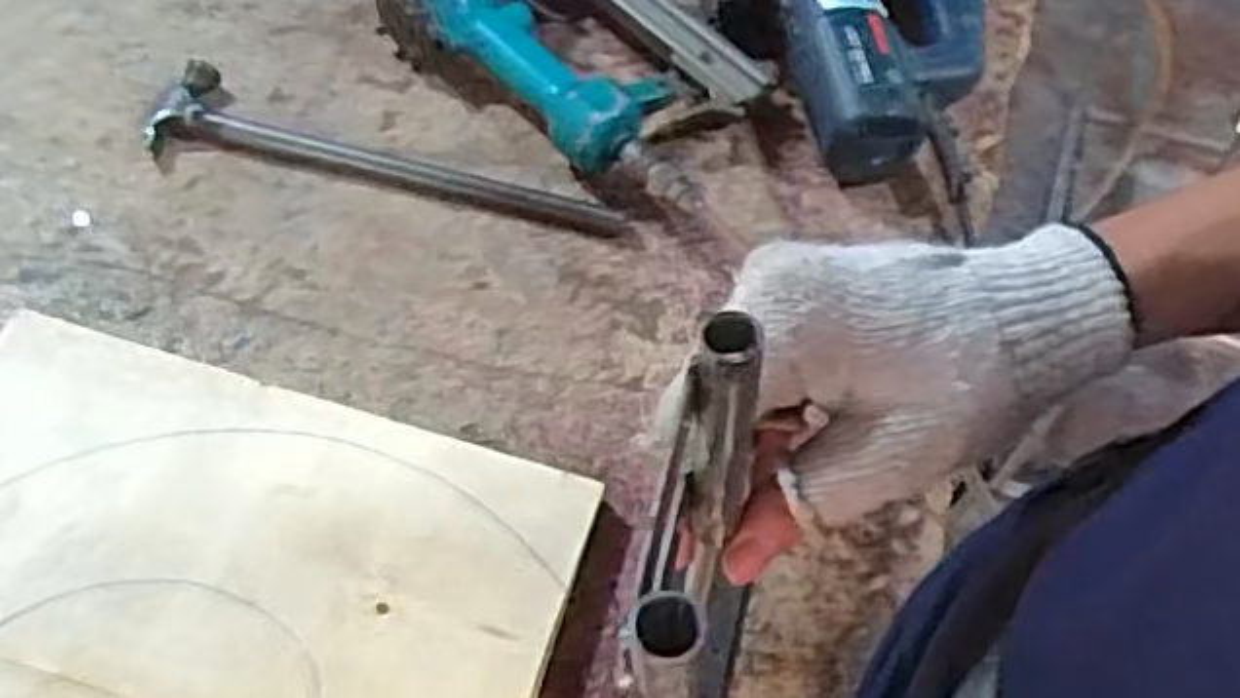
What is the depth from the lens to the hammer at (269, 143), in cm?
71.0
